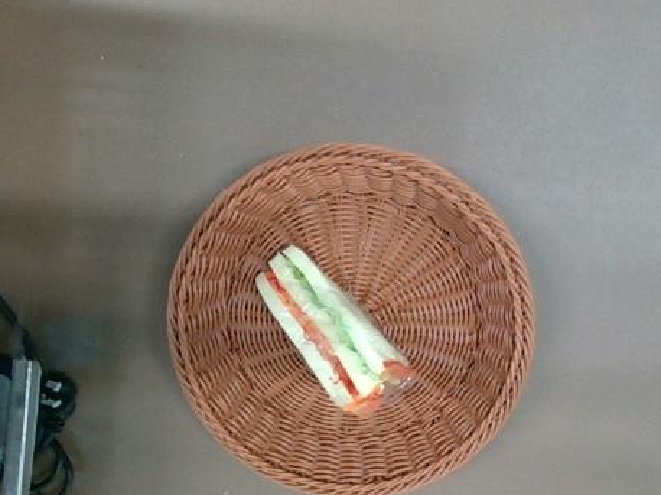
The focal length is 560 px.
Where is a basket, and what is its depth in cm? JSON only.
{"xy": [396, 230], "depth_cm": 46.6}
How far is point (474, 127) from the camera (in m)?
0.46
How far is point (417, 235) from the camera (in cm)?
46.7
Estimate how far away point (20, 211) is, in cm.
48.5
